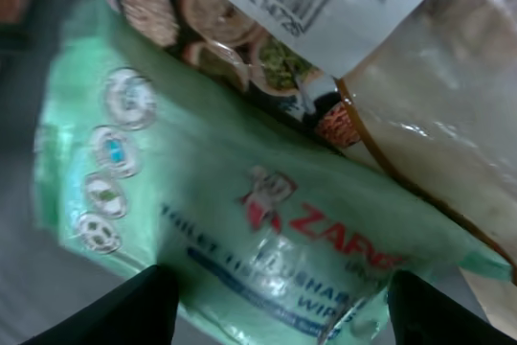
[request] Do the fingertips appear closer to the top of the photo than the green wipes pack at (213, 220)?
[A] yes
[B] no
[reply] [B] no
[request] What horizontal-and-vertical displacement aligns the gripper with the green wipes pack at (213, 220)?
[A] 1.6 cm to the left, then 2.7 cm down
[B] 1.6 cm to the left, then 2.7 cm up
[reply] [B] 1.6 cm to the left, then 2.7 cm up
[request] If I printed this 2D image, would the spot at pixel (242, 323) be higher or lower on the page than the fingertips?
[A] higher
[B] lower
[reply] [B] lower
